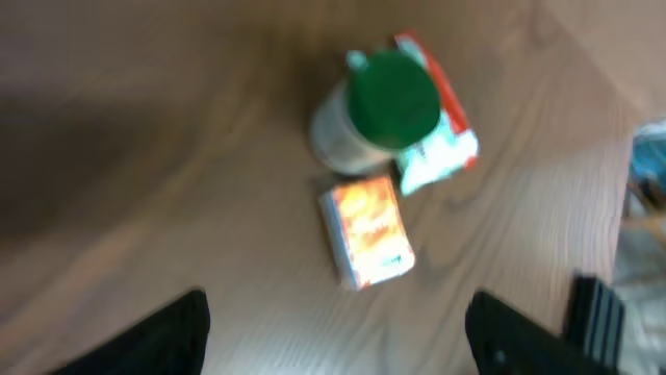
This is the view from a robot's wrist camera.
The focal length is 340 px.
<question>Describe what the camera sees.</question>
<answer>The view is blurry and looks down at a brown wooden surface with a few small items grouped together on it. Dark gripper fingers show at the bottom edge, and there is some clutter off to the right.</answer>
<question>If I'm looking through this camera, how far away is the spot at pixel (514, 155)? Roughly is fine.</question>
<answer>Close to 39cm.</answer>
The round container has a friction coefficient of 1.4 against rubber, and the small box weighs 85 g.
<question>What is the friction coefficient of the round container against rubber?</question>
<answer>1.4</answer>
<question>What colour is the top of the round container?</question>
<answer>The top of the container is dark green.</answer>
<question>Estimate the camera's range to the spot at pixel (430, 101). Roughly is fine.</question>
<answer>23cm from the camera.</answer>
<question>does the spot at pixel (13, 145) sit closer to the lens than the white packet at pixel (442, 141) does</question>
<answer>Yes.</answer>
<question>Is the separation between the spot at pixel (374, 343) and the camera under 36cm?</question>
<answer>Yes.</answer>
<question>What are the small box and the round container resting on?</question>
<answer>a brown wooden surface</answer>
